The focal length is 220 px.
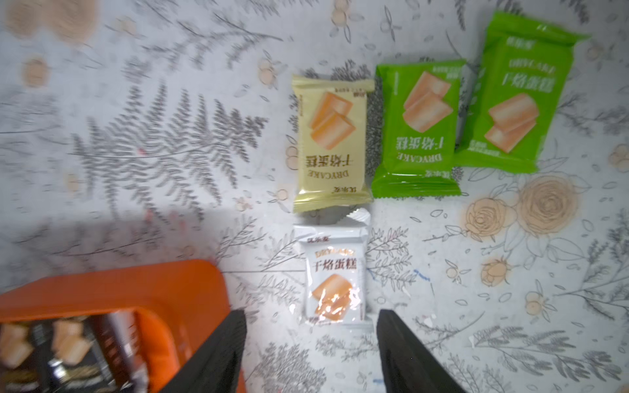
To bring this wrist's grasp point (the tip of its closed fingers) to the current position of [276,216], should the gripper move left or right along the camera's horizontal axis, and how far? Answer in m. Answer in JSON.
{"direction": "left", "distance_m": 0.027}

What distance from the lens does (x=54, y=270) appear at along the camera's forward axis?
18.9 centimetres

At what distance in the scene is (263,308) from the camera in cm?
17.9

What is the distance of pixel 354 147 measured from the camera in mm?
143

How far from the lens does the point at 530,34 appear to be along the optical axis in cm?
13.0

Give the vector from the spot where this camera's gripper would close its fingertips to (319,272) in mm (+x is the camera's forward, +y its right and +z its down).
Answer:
(58, 5, -1)

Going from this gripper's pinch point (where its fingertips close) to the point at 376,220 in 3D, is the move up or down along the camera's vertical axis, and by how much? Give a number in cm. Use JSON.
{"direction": "up", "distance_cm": 3.4}

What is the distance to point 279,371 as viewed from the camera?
185 millimetres

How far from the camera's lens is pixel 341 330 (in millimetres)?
176

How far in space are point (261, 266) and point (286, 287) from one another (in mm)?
25

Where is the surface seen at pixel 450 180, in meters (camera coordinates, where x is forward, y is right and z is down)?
(0.142, 0.090, -0.010)

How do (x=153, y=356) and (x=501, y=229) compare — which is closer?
(x=501, y=229)

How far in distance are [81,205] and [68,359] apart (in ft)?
0.35

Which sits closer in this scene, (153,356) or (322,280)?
(322,280)

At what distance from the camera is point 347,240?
0.15m

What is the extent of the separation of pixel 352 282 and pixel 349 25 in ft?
0.54

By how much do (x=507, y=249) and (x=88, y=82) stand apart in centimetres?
33.1

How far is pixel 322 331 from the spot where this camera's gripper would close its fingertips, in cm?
9.7

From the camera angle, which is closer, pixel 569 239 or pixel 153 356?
pixel 569 239

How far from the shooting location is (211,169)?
0.17 m

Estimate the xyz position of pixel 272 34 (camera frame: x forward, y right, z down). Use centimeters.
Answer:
(15.4, -2.7, -10.5)

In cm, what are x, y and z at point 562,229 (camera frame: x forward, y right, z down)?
(15.4, 17.6, 2.2)

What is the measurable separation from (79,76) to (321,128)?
0.621 ft

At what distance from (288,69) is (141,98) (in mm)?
113

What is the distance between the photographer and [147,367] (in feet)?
0.62
